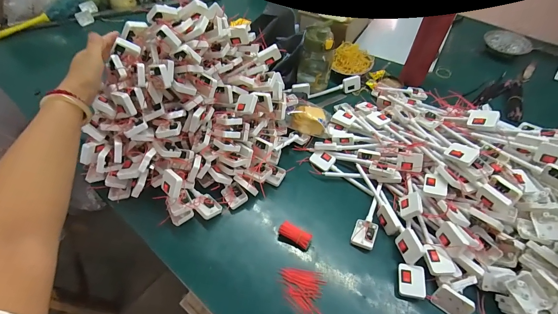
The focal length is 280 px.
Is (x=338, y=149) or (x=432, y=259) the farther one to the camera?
(x=338, y=149)

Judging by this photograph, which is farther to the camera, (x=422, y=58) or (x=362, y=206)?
(x=422, y=58)

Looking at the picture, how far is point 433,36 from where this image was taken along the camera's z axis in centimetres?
66.7

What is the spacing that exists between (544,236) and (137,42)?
0.730 metres

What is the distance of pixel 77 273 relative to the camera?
102.7 cm

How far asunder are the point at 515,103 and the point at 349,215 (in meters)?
0.546

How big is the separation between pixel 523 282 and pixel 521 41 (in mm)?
757

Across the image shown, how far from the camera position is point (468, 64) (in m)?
0.828

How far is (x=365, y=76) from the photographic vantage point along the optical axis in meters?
0.771

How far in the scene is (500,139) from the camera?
53.3cm

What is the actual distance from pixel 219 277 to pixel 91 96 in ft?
1.154

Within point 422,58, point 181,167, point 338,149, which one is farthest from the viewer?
point 422,58

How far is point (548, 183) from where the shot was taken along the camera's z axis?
1.608ft

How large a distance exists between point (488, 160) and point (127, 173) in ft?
2.134

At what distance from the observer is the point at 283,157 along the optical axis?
628 millimetres

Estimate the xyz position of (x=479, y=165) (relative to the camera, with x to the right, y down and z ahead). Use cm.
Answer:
(35.4, 1.5, 49.1)

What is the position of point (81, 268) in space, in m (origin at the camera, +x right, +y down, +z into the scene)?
(-0.738, 0.417, 1.038)

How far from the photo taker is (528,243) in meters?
0.428

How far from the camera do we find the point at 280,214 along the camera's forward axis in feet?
1.742

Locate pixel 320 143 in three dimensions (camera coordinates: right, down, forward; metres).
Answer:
(0.090, -0.029, 0.602)

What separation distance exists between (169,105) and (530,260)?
643 mm

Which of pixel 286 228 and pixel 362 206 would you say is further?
pixel 362 206

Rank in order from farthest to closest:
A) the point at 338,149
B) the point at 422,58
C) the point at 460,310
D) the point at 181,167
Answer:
the point at 422,58 > the point at 338,149 > the point at 181,167 > the point at 460,310
